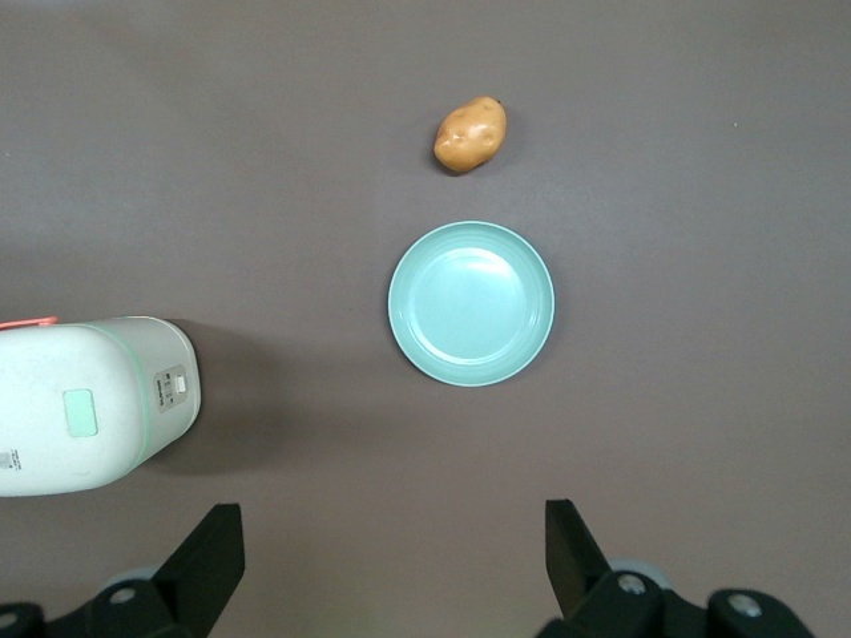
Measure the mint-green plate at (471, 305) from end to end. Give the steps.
Actual size ≈ 19.9 cm
Edges: (471, 221), (471, 386)
Size in pixels = 386 − 221 = 165 px
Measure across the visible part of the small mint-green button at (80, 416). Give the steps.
Actual size ≈ 4.3 cm
Edges: (77, 390), (83, 436)
Size in pixels = √((83 − 77)² + (436 − 390)²) = 46 px
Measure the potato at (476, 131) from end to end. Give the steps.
Actual size ≈ 8.8 cm
Edges: (437, 155), (504, 115)
Size in pixels = √((504 − 437)² + (155 − 115)²) = 78 px
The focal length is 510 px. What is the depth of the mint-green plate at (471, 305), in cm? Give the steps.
Depth = focal length × actual size / size in pixels = 510 × 19.9 / 165 = 61.5 cm
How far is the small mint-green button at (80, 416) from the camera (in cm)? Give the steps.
Depth = focal length × actual size / size in pixels = 510 × 4.3 / 46 = 47.7 cm
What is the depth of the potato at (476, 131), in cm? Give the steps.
Depth = focal length × actual size / size in pixels = 510 × 8.8 / 78 = 57.5 cm
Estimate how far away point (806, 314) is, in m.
0.63
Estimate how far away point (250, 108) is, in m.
0.62
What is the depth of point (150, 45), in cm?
61.5
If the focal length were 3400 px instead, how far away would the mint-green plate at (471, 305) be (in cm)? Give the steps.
Depth = focal length × actual size / size in pixels = 3400 × 19.9 / 165 = 410.1 cm
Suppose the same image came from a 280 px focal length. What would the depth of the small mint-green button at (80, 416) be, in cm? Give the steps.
Depth = focal length × actual size / size in pixels = 280 × 4.3 / 46 = 26.2 cm
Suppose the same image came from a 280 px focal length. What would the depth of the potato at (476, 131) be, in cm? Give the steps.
Depth = focal length × actual size / size in pixels = 280 × 8.8 / 78 = 31.6 cm
